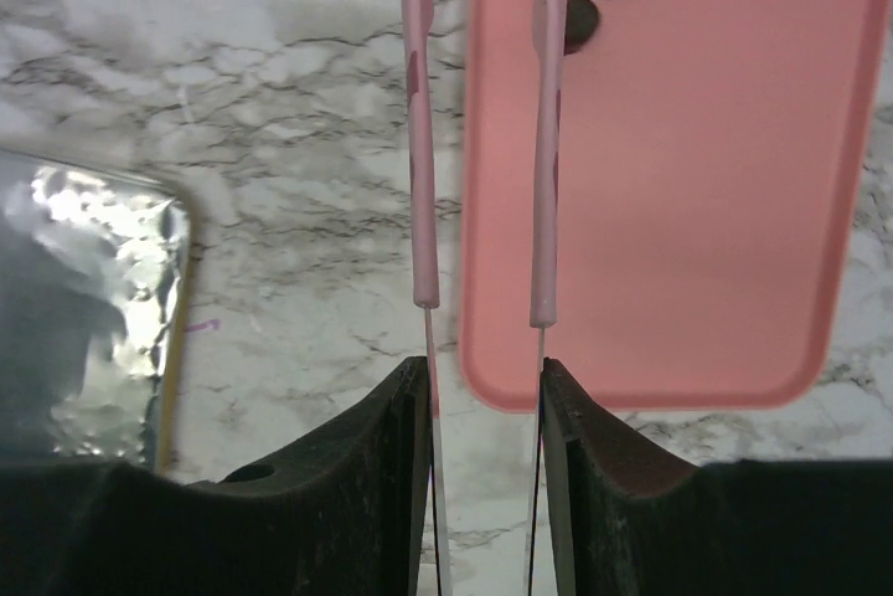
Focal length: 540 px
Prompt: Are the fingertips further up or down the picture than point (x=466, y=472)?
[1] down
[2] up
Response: 2

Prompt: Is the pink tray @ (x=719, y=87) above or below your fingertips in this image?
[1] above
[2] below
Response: 1

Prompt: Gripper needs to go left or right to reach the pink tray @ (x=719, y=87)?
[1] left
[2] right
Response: 2

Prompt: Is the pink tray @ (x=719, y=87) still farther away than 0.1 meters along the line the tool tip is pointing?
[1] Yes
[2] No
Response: 1

